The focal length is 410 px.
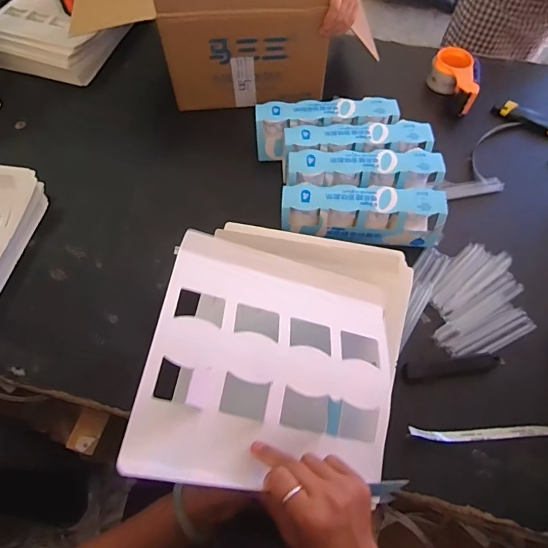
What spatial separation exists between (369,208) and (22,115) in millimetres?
788

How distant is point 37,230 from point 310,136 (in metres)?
0.539

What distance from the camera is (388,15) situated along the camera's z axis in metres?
2.397

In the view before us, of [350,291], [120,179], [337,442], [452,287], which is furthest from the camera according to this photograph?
[120,179]

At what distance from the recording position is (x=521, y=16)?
120.5 cm

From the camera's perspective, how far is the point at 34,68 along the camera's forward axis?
94.4cm

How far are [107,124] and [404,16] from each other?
6.976 ft

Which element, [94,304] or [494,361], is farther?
[94,304]

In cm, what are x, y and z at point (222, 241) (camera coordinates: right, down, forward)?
(-6.3, -3.9, 50.4)

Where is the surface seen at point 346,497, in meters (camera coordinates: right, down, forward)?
(0.060, 0.186, 0.342)

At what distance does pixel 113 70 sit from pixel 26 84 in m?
0.194

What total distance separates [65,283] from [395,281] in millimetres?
555

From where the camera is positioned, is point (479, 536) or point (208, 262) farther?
point (479, 536)

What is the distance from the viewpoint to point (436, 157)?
0.725 metres

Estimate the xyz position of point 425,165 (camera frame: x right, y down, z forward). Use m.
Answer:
(0.262, -0.187, 0.711)

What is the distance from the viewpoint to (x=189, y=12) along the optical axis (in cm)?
72.3

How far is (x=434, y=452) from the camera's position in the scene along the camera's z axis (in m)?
0.593

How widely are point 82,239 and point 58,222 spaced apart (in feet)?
0.220

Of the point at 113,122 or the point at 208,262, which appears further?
the point at 113,122

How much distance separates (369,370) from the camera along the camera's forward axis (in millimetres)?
478

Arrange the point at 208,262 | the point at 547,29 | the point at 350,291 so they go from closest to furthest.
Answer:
the point at 208,262
the point at 350,291
the point at 547,29

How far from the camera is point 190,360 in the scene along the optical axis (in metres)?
0.407

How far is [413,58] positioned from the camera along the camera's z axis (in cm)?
94.9
